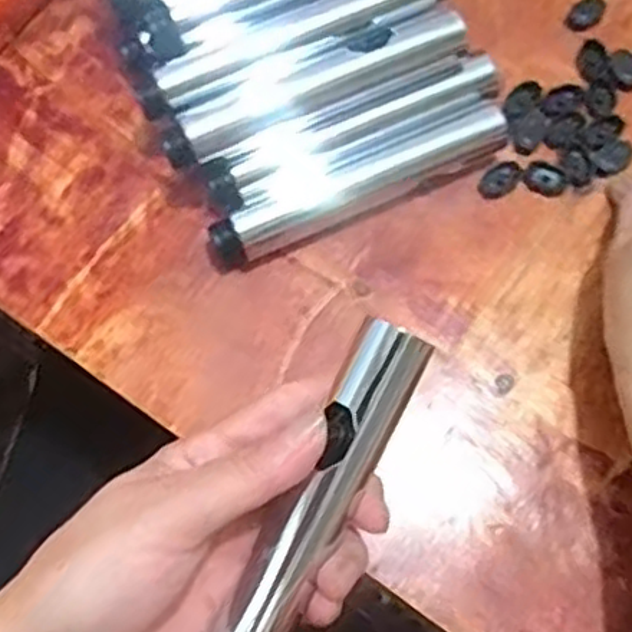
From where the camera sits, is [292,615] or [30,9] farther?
[30,9]

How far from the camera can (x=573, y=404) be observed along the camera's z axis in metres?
0.382

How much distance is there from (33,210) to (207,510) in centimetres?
21.7

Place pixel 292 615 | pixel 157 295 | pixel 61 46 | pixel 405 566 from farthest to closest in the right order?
pixel 61 46 → pixel 157 295 → pixel 405 566 → pixel 292 615

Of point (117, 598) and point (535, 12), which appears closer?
point (117, 598)

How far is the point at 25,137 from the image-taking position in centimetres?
42.9

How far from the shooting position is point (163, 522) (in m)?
0.258

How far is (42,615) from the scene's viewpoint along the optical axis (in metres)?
0.245

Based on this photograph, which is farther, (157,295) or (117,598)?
(157,295)

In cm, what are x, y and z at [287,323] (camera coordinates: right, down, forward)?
(-1.3, 0.4, 39.5)

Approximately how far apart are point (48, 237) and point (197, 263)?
75mm

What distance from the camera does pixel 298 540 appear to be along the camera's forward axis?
11.13 inches

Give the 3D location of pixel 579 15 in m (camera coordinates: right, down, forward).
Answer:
(0.139, -0.158, 0.441)

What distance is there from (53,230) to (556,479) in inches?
10.47

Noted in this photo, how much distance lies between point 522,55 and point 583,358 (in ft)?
0.545

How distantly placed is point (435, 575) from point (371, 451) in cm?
10.7

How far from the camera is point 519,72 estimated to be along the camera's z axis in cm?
43.8

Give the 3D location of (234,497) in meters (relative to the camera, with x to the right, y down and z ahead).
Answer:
(-0.026, 0.058, 0.266)

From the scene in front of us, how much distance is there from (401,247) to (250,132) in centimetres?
9.0

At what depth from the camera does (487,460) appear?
37.6 cm

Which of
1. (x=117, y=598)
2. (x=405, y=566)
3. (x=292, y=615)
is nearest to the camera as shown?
(x=117, y=598)

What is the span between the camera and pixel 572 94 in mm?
427

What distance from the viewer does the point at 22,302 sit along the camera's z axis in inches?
15.79
